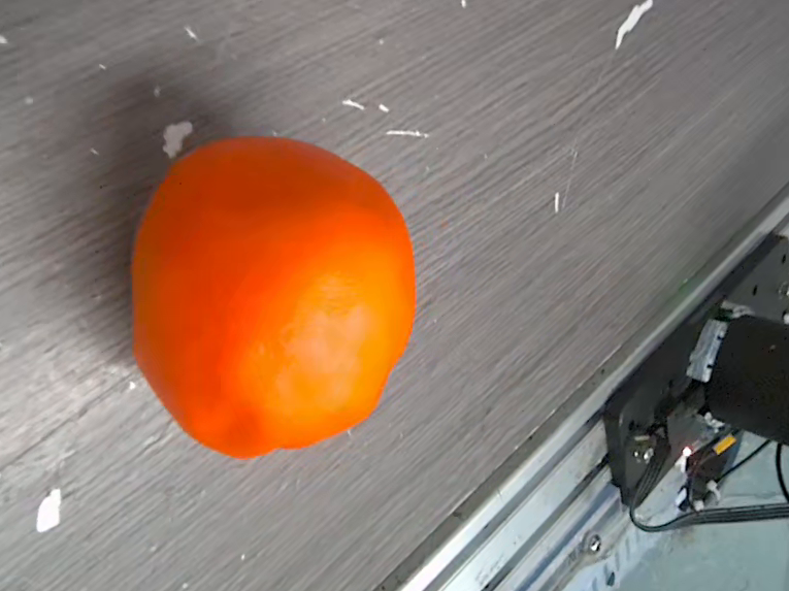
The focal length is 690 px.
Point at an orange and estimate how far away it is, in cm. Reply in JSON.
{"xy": [275, 262], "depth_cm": 14.6}
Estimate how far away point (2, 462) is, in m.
0.184
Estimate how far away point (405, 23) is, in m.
0.241
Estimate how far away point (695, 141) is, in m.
0.378
